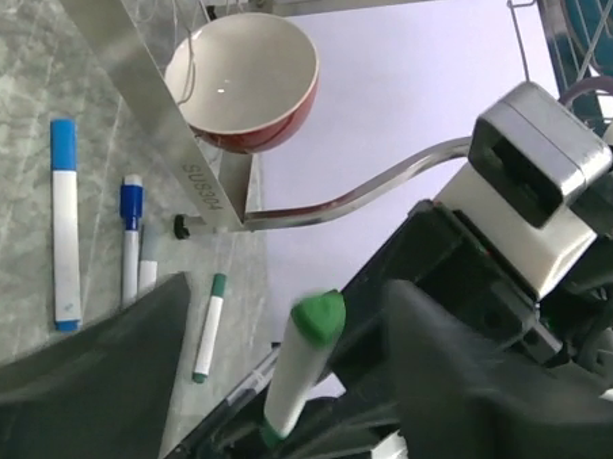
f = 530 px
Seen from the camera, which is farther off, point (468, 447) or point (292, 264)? Point (292, 264).
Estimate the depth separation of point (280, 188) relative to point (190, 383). 35.8cm.
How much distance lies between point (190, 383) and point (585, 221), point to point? 39.6cm.
